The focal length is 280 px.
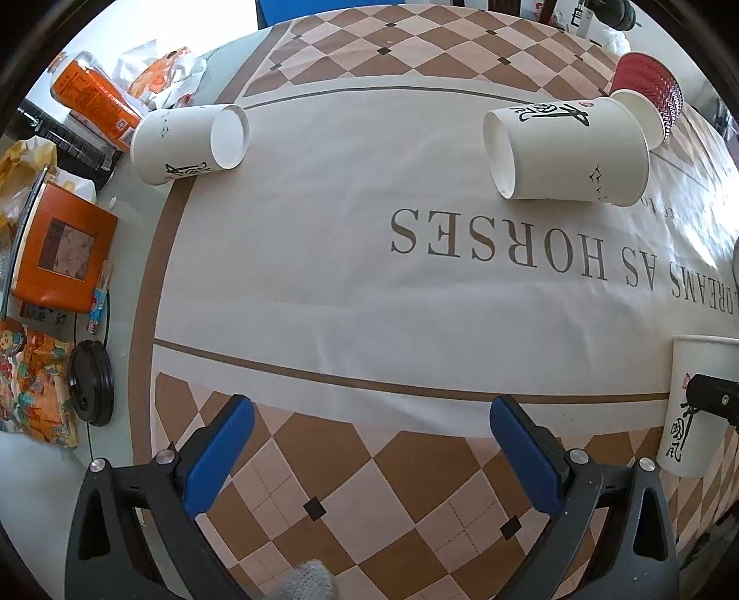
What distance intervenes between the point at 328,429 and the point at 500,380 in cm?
9.9

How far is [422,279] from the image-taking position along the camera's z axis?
0.507 feet

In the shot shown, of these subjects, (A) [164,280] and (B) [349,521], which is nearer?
(B) [349,521]

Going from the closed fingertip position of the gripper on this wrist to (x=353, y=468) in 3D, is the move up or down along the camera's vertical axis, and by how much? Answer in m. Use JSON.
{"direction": "down", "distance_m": 0.053}

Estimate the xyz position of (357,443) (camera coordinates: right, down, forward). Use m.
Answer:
(-0.008, 0.073, 0.145)

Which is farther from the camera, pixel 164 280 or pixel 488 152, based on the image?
pixel 164 280

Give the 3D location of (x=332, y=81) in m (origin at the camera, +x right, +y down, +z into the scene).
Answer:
(-0.036, -0.213, 0.195)

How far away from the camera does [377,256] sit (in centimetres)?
16.0

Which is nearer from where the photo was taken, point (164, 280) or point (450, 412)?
point (450, 412)

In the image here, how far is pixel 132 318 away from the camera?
0.19 m

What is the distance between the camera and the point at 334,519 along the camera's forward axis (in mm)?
138

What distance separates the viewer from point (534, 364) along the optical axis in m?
0.14

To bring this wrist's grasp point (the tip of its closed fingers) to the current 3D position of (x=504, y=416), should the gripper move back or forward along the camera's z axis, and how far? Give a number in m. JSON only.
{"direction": "back", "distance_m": 0.034}

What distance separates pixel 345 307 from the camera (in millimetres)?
158

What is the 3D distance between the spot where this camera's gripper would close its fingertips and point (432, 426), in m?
0.04

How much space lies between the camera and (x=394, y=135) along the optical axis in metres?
0.17

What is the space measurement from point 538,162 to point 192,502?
0.19 metres

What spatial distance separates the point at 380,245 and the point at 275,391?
10.6 cm

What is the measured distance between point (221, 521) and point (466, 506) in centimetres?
17.3

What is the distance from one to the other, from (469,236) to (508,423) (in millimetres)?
106

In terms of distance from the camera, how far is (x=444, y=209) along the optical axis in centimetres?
15.9

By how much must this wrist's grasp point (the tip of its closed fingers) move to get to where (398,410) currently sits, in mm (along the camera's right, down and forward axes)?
(15, 18, 14)

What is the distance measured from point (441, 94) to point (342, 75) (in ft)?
0.32

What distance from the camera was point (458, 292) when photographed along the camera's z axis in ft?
0.49

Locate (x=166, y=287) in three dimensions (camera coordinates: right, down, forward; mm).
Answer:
(-165, -20, 183)
